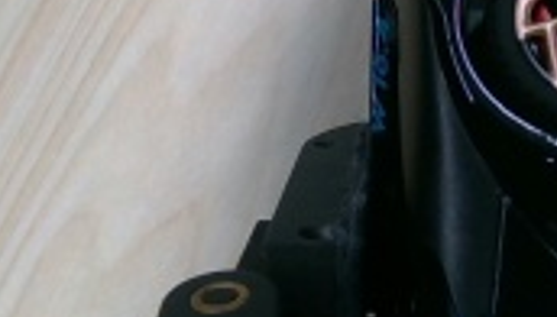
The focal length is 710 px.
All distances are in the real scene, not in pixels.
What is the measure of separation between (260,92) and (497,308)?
92 millimetres

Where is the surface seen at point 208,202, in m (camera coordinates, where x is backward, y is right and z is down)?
(-0.148, -0.013, 0.009)

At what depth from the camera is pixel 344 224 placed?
76 millimetres

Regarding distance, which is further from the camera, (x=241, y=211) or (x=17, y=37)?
(x=17, y=37)

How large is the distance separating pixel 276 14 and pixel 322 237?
0.282 feet

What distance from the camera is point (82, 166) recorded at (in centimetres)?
15.8

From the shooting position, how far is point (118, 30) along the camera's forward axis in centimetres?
16.2

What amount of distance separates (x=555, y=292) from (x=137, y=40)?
0.118 m

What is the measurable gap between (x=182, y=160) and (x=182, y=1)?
35 mm

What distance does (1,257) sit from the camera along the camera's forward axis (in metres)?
0.160

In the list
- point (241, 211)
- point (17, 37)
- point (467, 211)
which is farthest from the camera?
point (17, 37)

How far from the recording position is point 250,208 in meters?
0.145

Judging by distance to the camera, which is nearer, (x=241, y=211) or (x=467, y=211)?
(x=467, y=211)

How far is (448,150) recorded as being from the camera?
67 millimetres

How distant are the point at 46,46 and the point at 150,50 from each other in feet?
0.079

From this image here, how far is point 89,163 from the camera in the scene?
0.518 ft

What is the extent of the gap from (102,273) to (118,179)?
0.019 meters

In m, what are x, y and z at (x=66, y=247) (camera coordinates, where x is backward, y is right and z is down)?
(-0.156, -0.042, 0.018)

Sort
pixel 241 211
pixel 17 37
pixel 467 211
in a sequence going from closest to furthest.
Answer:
pixel 467 211 → pixel 241 211 → pixel 17 37

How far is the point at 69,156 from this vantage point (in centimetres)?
16.0

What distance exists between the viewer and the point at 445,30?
66 millimetres

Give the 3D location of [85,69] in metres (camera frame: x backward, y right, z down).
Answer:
(-0.162, -0.040, -0.019)
